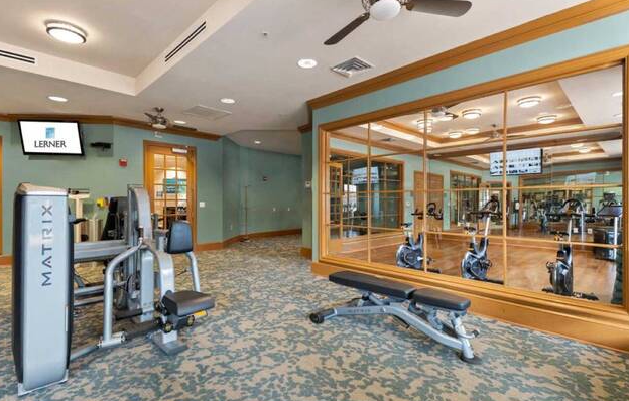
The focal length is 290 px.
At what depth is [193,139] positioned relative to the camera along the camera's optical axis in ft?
22.8

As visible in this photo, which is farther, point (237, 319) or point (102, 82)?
point (102, 82)

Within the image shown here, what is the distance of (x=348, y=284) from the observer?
2972mm

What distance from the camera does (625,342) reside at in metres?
2.33

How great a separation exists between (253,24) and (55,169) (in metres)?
5.29

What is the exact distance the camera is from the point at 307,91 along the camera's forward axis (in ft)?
14.4

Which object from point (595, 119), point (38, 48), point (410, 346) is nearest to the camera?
point (410, 346)

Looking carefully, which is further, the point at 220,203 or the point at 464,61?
the point at 220,203

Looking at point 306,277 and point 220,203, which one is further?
point 220,203

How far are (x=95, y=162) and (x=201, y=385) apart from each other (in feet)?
18.2

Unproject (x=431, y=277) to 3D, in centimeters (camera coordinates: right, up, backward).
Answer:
(141, -93, -350)

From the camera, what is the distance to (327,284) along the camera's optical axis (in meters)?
4.26

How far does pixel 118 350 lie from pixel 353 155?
5425 millimetres

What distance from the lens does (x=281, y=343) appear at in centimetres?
252

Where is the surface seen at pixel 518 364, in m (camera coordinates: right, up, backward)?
(1.53, -1.23, -2.17)

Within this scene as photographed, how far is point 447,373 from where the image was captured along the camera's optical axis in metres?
2.06

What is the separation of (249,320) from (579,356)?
284 centimetres

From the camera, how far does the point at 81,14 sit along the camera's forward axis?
9.73 feet

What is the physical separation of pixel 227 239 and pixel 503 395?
267 inches

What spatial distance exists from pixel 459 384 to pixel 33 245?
9.25ft

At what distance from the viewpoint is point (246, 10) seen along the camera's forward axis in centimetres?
254

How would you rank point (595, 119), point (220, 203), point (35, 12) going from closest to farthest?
1. point (35, 12)
2. point (595, 119)
3. point (220, 203)

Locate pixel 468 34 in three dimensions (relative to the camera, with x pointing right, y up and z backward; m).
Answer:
(1.52, 1.63, -2.89)
